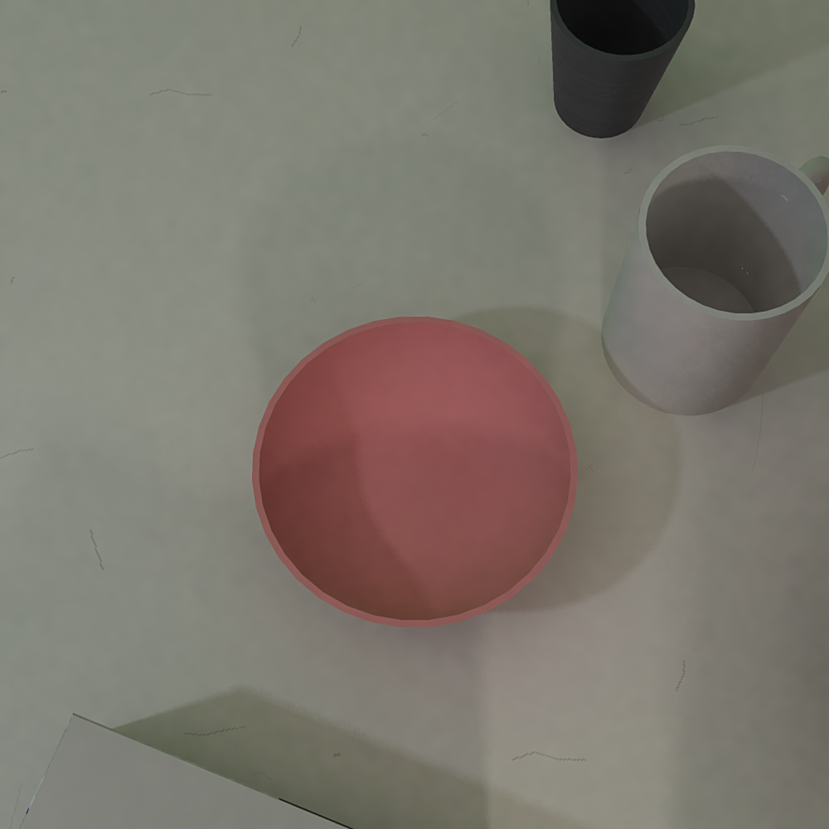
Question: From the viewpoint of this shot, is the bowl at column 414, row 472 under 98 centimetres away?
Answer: Yes.

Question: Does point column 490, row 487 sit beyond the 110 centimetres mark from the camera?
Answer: No.

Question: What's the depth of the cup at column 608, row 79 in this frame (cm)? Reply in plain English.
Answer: The camera is 60.2 centimetres from the cup at column 608, row 79.

